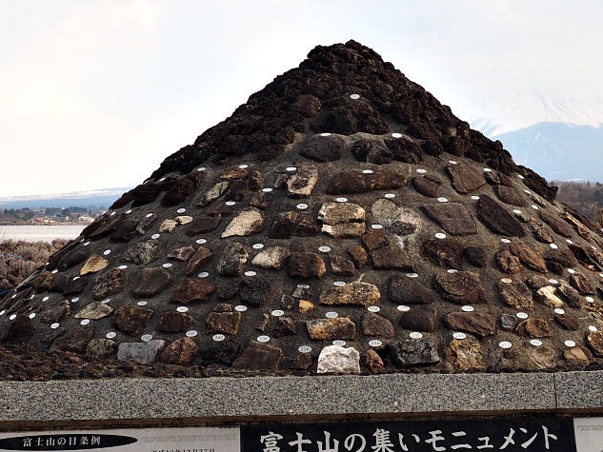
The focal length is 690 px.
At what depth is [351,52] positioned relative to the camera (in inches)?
233

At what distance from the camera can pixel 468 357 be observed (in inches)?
141

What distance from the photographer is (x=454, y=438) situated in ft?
9.12

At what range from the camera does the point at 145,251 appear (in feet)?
14.6

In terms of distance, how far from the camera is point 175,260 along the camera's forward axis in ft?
14.0

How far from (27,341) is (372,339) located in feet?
6.72

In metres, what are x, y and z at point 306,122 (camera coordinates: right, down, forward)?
(0.04, -0.78, 5.23)

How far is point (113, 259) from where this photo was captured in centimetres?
456

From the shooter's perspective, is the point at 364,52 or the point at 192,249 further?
the point at 364,52

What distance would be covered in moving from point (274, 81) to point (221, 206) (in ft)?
5.63

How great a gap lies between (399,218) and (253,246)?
0.95m

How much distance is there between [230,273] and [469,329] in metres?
1.41

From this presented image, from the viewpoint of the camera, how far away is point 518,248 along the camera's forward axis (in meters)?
4.35

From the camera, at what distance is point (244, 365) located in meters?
3.51

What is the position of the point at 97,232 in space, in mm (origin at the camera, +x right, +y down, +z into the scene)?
(-1480, 50, 5044)

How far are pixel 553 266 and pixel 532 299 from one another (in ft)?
1.48

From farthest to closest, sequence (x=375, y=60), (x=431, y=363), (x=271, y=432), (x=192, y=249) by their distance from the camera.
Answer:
(x=375, y=60)
(x=192, y=249)
(x=431, y=363)
(x=271, y=432)

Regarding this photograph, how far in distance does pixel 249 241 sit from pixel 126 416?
1704 mm

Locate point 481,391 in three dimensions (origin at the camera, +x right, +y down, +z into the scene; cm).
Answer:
(76, 70, 283)

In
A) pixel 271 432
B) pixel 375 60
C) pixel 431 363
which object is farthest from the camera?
pixel 375 60

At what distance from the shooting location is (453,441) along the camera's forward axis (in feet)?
9.10

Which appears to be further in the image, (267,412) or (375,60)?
(375,60)

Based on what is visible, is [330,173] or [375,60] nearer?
[330,173]
